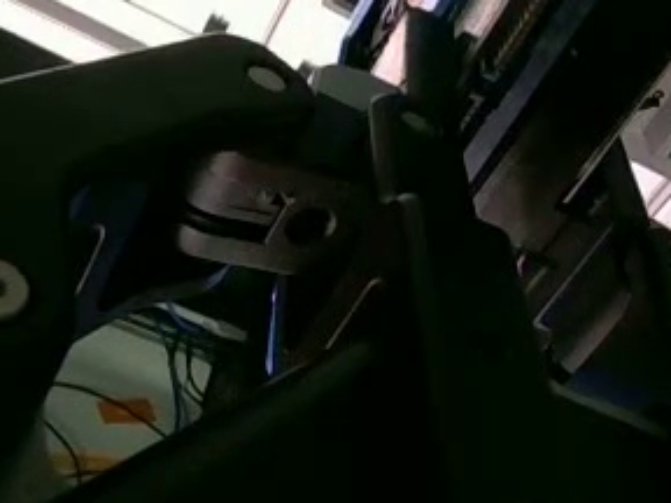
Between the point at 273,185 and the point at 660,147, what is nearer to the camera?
the point at 273,185

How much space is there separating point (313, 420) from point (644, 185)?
1.107ft

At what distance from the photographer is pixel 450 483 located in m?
0.071

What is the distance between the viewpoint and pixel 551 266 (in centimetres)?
13.8

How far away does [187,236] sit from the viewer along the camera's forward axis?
0.381 ft

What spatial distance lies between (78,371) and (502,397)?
1.478 meters

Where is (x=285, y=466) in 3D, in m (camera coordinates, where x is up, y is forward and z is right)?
(-0.017, 0.075, -0.004)

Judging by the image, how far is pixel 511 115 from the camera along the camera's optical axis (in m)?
0.134

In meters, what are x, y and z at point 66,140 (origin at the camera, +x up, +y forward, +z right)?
(0.011, 0.092, -0.026)

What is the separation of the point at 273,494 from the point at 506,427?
20mm

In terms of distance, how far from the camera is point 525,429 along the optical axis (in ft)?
0.259

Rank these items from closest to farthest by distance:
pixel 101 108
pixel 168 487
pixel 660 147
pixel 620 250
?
1. pixel 168 487
2. pixel 101 108
3. pixel 620 250
4. pixel 660 147

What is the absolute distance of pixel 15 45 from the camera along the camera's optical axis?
1.277 m

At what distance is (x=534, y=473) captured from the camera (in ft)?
0.246

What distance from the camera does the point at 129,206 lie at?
10.5 centimetres

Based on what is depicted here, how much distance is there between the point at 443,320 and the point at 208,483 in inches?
1.05

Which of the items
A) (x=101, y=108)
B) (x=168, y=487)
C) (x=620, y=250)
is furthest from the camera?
(x=620, y=250)

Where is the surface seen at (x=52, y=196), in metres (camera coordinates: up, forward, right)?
(0.005, 0.085, -0.025)

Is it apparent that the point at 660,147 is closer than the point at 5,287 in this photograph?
No

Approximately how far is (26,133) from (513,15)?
0.073 meters

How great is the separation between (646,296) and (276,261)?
4.8 centimetres

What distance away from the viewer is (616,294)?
0.122 meters
